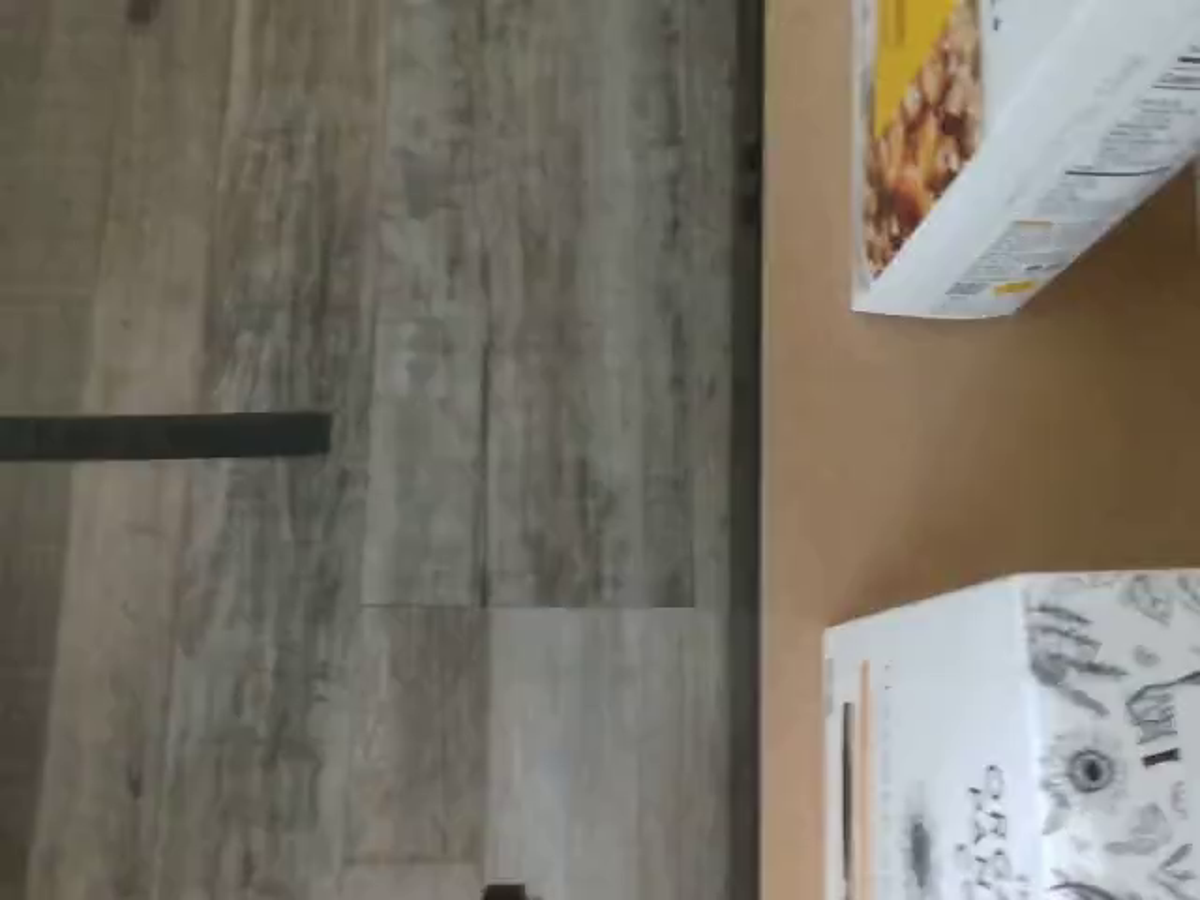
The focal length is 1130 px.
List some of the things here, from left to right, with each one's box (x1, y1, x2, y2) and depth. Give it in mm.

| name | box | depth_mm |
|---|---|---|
| white tea box | [825, 570, 1200, 900] | 210 |
| white tea box | [851, 0, 1200, 319] | 280 |

